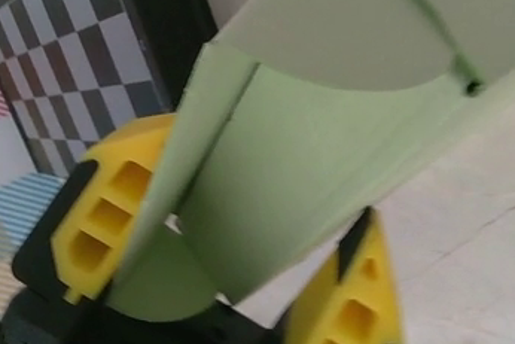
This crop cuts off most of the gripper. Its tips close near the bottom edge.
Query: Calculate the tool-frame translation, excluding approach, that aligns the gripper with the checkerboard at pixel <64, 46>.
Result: Left 14.3 centimeters, then down 6.4 centimeters.
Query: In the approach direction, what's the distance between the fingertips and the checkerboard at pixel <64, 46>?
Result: Approx. 32.0 centimeters.
